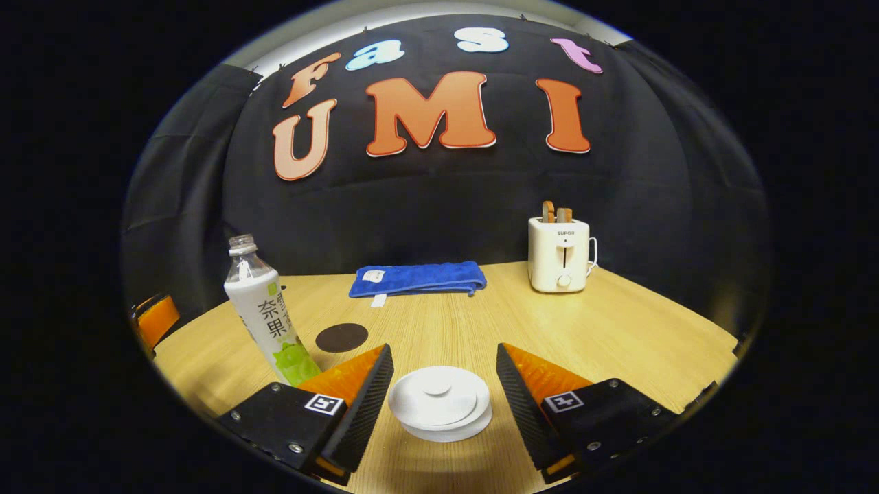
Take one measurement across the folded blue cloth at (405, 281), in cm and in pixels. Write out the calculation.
Actual size ≈ 35.3 cm
Opposite edges: (352, 284), (485, 278)
Size in pixels = √((485 - 352)² + (284 - 278)²) = 133 px
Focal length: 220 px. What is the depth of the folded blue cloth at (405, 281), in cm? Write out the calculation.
Depth = focal length · actual size / size in pixels = 220 · 35.3 / 133 = 58.4 cm
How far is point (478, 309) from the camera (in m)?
0.419
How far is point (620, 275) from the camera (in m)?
0.599
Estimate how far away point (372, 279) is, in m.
0.579
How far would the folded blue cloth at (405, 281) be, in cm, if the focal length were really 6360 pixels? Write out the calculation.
Depth = focal length · actual size / size in pixels = 6360 · 35.3 / 133 = 1688.0 cm
